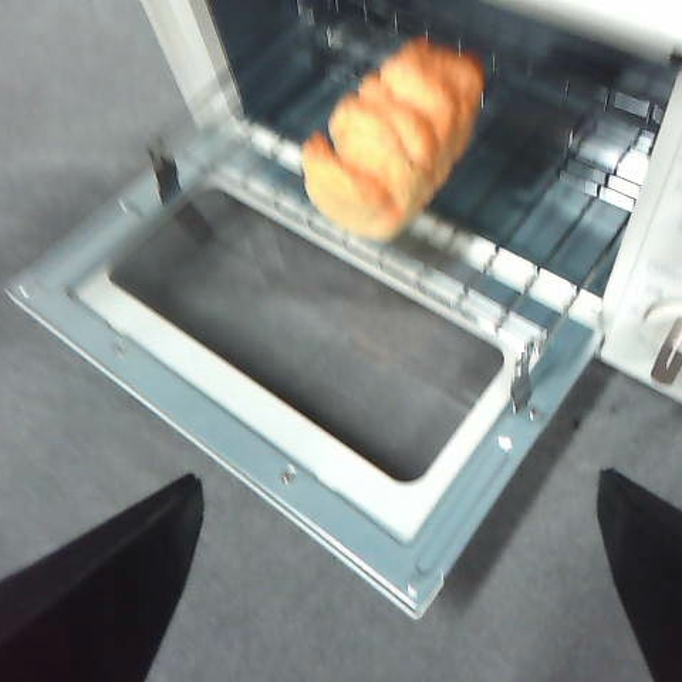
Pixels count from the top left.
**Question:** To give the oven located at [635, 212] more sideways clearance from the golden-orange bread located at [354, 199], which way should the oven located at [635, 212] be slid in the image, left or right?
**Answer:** right

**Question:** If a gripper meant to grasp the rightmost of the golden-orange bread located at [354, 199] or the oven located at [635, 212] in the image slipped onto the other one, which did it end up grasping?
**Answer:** the golden-orange bread

